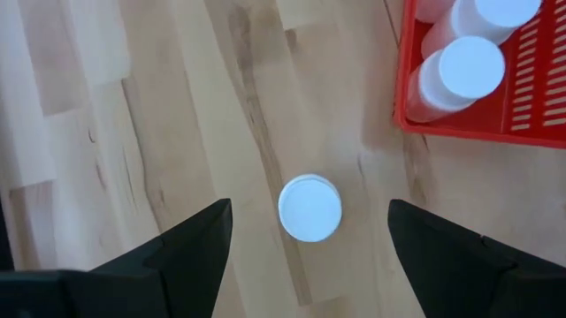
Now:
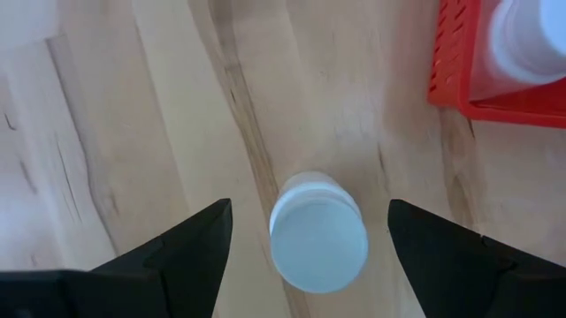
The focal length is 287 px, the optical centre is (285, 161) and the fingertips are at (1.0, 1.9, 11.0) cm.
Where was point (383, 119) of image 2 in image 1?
[361, 136]
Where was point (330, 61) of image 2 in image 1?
[322, 95]
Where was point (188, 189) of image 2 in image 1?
[218, 186]
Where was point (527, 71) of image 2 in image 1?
[443, 103]
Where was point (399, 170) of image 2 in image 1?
[373, 174]
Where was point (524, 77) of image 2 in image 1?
[443, 106]
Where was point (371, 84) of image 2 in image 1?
[353, 110]
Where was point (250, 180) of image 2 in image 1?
[264, 180]
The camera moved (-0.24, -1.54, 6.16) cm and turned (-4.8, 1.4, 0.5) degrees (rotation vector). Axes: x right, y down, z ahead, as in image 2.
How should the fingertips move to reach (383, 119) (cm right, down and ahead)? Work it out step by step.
Same point in image 1: (361, 136)
Lens distortion: small
Without the rotation = (361, 136) rotated by (4.8, -1.4, -0.5) degrees = (354, 111)
Disparity in x = 354 − 383 = -29 px
Pixels from centre = 354 − 285 = 69 px
Depth = (focal length × move right − pixels from centre × move ahead) / disparity = (287 × (-0.24) − 69 × 6.16) / (-29) = (-68.88 − 425.04) / (-29) = -493.92 / (-29) = 17.0 cm
Right of the camera = (x − centre x) × depth / focal length = (383 − 285) × 17.0 / 287 = 5.8 cm
Down from the camera = (y − centre y) × depth / focal length = (119 − 161) × 17.0 / 287 = -2.5 cm
From the fingertips = (right, down, depth) − fingertips = (5.8, -2.5, 17.0) − (1.0, 1.9, 11.0) = (4.8, -4.4, 6.0) cm
Between the fingers? no
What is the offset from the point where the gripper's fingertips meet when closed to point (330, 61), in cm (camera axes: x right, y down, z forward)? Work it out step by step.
Same point in image 1: (322, 95)
Lens distortion: small
Without the rotation = (322, 95) rotated by (4.8, -1.4, -0.5) degrees = (315, 69)
Disparity in x = 315 − 330 = -15 px
Pixels from centre = 315 − 285 = 30 px
Depth = (focal length × move right − pixels from centre × move ahead) / disparity = (287 × (-0.24) − 30 × 6.16) / (-15) = (-68.88 − 184.8) / (-15) = -253.68 / (-15) = 16.9 cm
Right of the camera = (x − centre x) × depth / focal length = (330 − 285) × 16.9 / 287 = 2.6 cm
Down from the camera = (y − centre y) × depth / focal length = (61 − 161) × 16.9 / 287 = -5.9 cm
From the fingertips = (right, down, depth) − fingertips = (2.6, -5.9, 16.9) − (1.0, 1.9, 11.0) = (1.6, -7.8, 5.9) cm
Between the fingers? no
